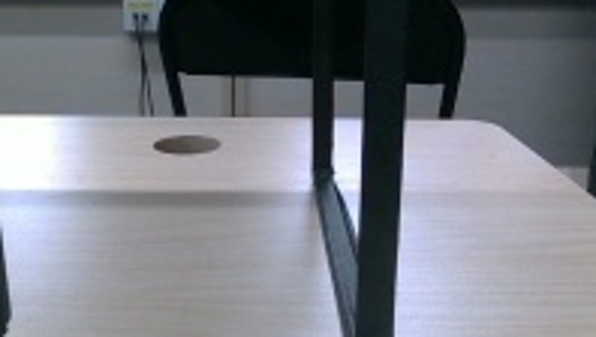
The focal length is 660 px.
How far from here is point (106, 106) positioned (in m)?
1.570

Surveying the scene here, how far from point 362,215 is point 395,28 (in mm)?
58

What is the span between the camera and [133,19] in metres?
1.510

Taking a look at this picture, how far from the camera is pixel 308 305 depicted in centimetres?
26.8

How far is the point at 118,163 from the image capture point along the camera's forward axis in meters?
0.436

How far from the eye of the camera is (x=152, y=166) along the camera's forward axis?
42.8 centimetres

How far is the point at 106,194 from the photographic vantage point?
37.8 centimetres

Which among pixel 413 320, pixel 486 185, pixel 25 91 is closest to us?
pixel 413 320

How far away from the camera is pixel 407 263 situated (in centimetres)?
30.6

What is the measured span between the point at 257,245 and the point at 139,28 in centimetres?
130.3

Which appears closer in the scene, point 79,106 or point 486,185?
point 486,185

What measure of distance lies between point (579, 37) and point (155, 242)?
1.506m

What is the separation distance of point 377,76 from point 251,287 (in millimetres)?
124

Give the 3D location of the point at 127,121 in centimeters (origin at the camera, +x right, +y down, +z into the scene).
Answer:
(-14.4, -3.9, 54.0)

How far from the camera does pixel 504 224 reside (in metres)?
0.354

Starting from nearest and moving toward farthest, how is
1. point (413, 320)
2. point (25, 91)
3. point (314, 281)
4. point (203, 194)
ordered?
point (413, 320) < point (314, 281) < point (203, 194) < point (25, 91)

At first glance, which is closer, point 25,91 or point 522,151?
point 522,151

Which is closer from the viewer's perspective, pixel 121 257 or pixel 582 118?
pixel 121 257

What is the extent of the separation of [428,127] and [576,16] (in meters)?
1.212

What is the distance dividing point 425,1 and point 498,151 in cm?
43.9

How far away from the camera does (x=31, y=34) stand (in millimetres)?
1512

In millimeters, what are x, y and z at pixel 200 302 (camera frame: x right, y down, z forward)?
(-41, 55, 266)

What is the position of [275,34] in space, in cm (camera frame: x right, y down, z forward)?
(-3.4, -18.9, 92.1)
